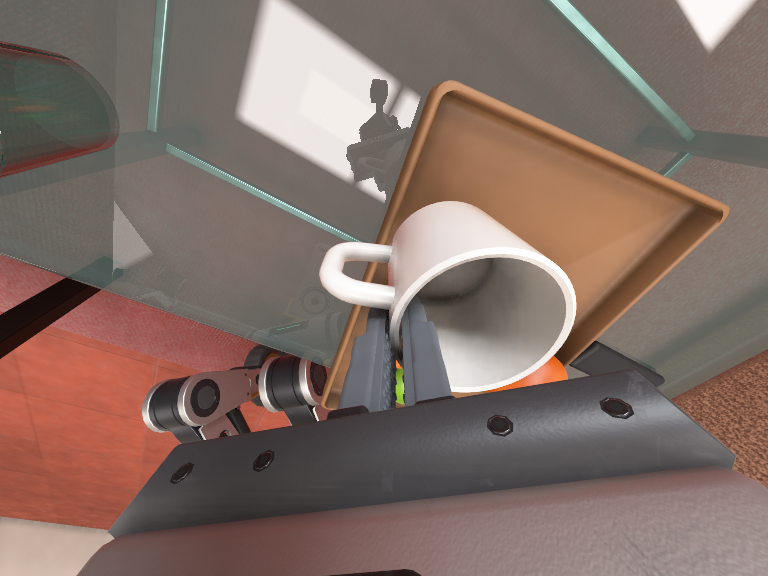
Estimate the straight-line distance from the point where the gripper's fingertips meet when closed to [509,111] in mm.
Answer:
165

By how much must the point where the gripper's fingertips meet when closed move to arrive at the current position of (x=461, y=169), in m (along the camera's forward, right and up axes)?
(0.088, 0.060, 0.119)

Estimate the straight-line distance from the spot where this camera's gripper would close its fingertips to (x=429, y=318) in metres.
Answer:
0.039

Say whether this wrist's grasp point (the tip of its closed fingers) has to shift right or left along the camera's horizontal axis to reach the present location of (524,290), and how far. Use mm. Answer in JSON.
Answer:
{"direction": "right", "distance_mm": 69}

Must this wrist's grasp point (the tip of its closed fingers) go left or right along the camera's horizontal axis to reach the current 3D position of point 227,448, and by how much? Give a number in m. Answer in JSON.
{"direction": "left", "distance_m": 0.046}

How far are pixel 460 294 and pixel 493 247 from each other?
104mm

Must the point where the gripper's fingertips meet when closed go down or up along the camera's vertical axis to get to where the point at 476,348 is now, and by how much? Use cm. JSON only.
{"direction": "down", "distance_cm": 2.0}

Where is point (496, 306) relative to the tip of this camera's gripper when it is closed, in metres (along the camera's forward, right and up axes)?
(0.019, 0.062, 0.004)

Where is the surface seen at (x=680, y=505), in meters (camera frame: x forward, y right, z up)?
(0.036, 0.038, -0.028)

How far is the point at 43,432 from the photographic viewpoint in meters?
1.312

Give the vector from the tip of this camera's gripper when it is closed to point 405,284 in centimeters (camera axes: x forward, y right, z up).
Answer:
(-3.9, 0.1, 1.7)

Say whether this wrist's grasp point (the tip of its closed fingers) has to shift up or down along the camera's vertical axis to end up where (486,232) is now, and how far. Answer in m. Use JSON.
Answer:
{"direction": "up", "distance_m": 0.038}

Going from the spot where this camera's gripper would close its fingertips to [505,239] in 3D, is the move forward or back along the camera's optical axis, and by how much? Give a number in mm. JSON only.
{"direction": "back", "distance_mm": 43}

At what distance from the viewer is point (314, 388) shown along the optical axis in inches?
18.72

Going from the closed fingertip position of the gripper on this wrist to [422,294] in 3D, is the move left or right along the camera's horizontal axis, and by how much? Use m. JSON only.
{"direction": "right", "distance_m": 0.020}

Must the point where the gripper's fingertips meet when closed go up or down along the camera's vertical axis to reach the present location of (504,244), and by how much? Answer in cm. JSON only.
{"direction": "up", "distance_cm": 3.1}

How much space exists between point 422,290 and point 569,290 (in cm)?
10.1

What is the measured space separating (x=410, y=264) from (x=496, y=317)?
0.078 m

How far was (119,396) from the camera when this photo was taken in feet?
3.808

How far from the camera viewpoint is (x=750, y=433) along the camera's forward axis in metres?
0.724
